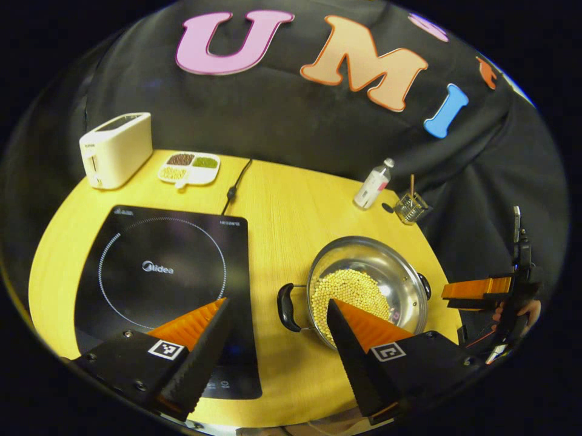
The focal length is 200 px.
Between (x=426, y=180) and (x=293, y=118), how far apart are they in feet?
2.13

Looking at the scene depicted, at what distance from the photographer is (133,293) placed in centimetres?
17.1

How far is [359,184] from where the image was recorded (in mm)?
697

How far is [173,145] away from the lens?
49.1cm

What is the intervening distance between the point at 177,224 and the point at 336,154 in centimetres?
52.0

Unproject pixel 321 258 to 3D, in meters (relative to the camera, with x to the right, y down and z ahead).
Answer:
(0.049, 0.075, 0.305)

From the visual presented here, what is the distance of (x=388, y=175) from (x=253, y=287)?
466 mm

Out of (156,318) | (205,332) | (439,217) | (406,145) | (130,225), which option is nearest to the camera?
(205,332)

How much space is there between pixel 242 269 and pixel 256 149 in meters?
0.43

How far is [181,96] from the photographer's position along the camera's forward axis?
373 millimetres

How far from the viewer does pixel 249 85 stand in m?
0.39

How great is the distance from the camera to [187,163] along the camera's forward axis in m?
0.47

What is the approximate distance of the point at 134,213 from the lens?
258mm

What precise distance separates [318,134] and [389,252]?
1.371ft

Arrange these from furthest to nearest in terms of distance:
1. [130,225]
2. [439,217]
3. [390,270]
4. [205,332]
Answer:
[439,217] > [390,270] > [130,225] > [205,332]

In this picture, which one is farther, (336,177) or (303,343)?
(336,177)

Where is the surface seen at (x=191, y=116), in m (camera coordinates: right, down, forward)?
(-0.281, -0.335, 0.431)

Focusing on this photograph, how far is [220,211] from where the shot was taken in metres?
0.40

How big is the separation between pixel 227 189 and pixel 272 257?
0.750 feet

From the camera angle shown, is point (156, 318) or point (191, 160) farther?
point (191, 160)

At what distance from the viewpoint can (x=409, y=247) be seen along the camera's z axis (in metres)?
0.52

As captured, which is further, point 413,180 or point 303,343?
point 413,180

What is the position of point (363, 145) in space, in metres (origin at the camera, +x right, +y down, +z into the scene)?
(0.238, -0.268, 0.562)
